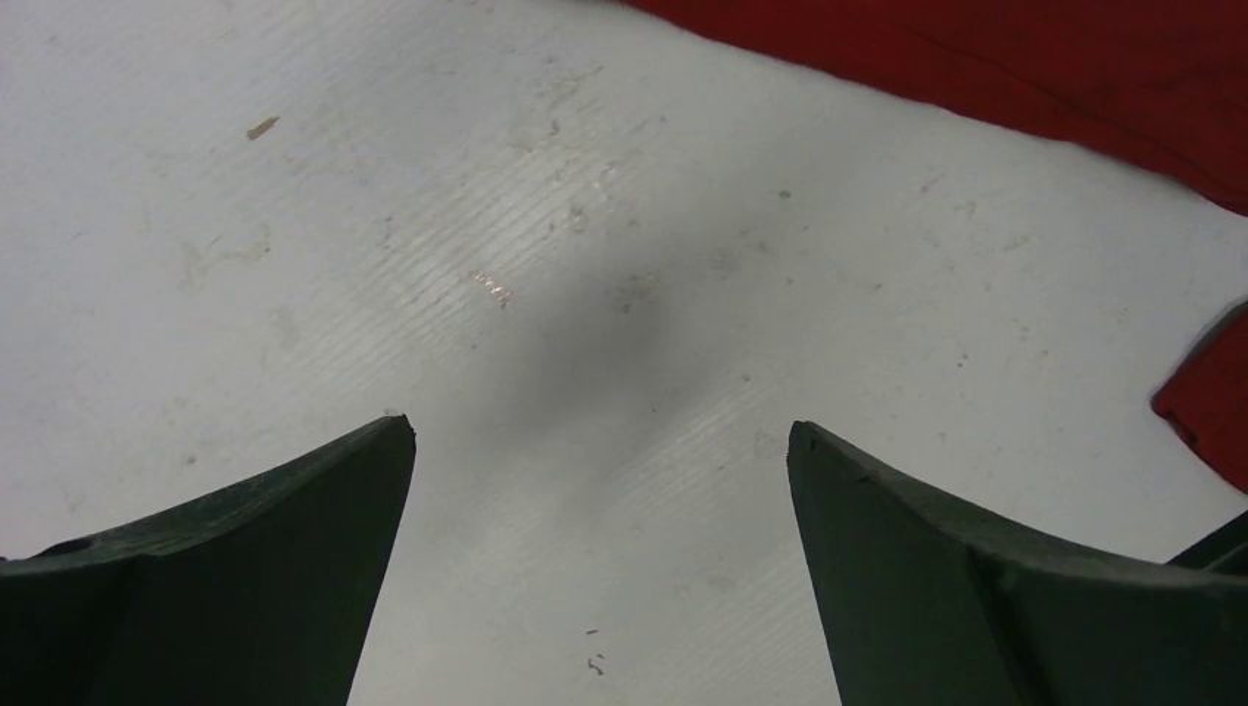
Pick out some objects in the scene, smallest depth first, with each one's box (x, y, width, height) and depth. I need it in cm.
red cloth: [628, 0, 620, 215], 22.6 cm
red cloth: [1152, 307, 96, 186], 24.7 cm

